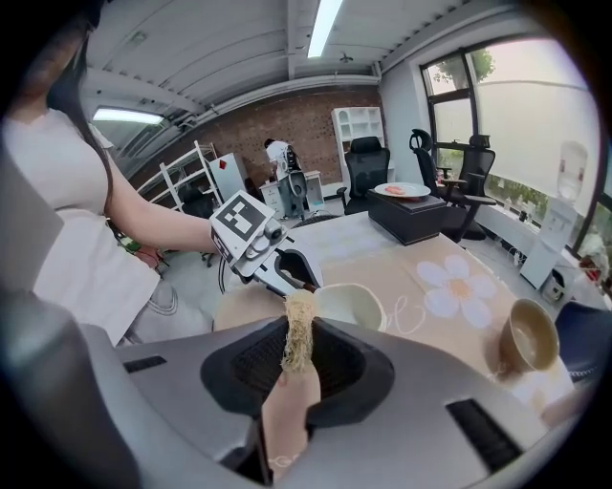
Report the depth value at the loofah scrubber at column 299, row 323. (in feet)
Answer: 0.3ft
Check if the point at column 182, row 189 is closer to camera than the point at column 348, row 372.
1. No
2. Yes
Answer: 1.
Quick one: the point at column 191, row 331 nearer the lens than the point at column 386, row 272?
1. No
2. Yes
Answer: 2.
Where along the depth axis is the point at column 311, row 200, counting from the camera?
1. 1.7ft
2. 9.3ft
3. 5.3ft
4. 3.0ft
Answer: 2.
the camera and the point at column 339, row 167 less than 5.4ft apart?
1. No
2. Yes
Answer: 1.
